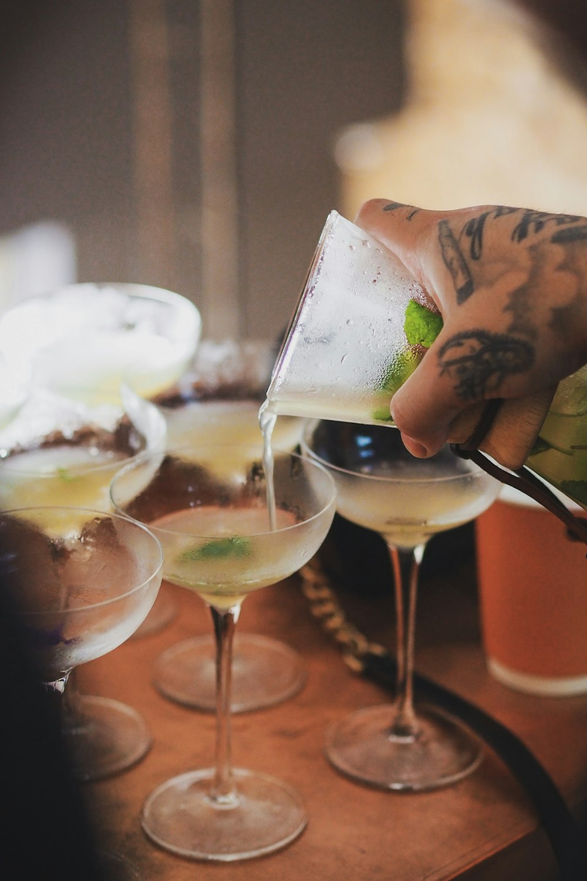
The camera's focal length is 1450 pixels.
**Which object has the greater depth, the metal chain on table located at (335,618) or the green garnish in drink located at (408,357)? Tell me briefly.**
Probably the metal chain on table.

**I need the length of the glass rim located at (216,449). Use inches. Roughly is fine. Tell me briefly.**
About 4 inches, I think.

**How far away does the glass rim located at (216,449) sit from the point where this was shot, in inches? Roughly is fine. Tell me briefly.**
Depth: 25 inches.

**Please tell me how long the wine glass foot located at (223,823) is. Use inches. Roughly is fine. Tell me briefly.**
close to 3 inches

